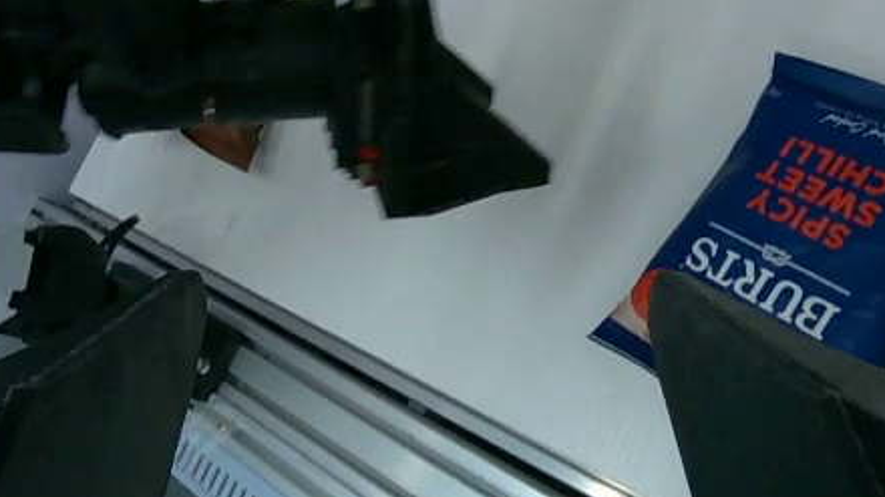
Input: What is the remaining forward travel for the fingers to reach the bag near column 837, row 214 in millimeters? Number only.
Output: 157
Input: how far sideways is the bag near column 837, row 214 from the tool tip
Use millimeters.
Output: 204 right
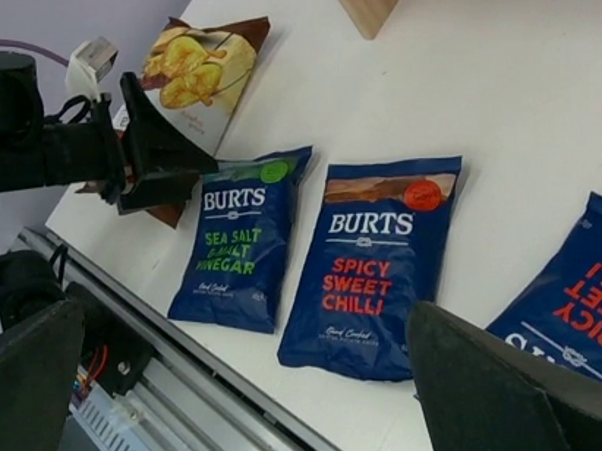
Input: What is the remaining forward travel for the fingers to reach the bag near column 381, row 229 in millimeters? Number only.
Output: 234
Input: how far sideways is the bag near column 381, row 229 from the tool tip
Use millimeters.
Output: 114 right
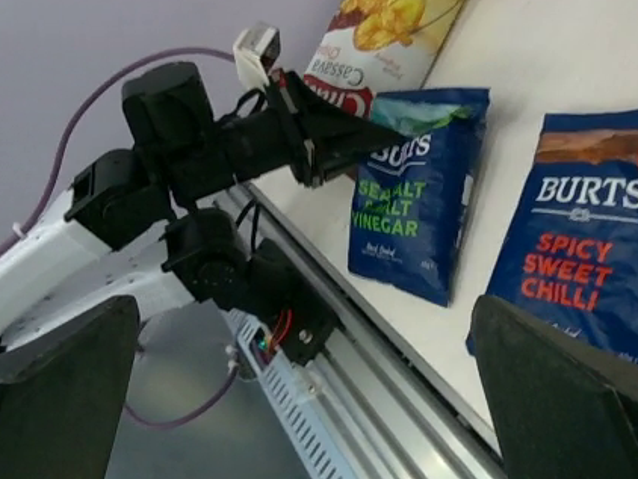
Input: What is the remaining forward travel for the fingers to reach the bag near column 413, row 188 in millimeters? Number only.
Output: 270
Input: how far sideways is the bag near column 413, row 188 from the tool tip
Use millimeters.
Output: 92 right
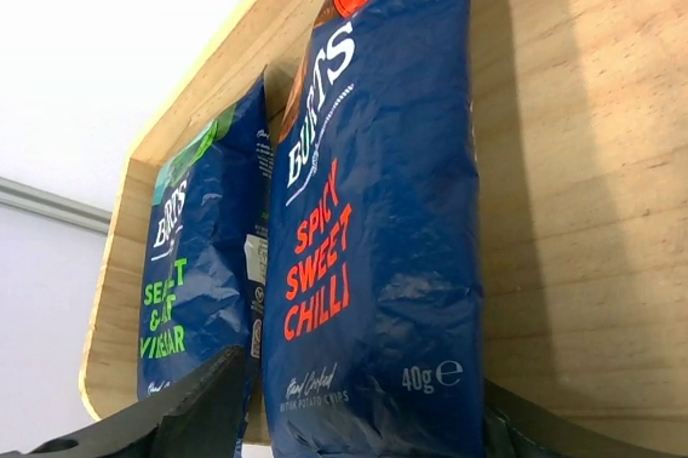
Input: how far sideways is the bag near column 374, row 376 from the tool tip
Use millimeters.
Output: 10 right
